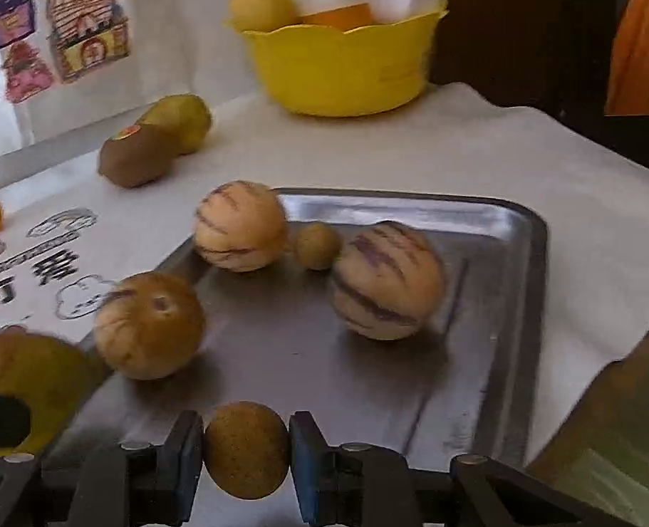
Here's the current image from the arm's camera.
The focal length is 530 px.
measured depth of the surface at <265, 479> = 12.2 cm
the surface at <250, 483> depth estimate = 12.2 cm
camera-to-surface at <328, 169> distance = 40.6 cm
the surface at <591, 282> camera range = 27.4 cm
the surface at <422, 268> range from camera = 21.3 cm
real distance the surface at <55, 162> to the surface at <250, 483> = 45.9 cm
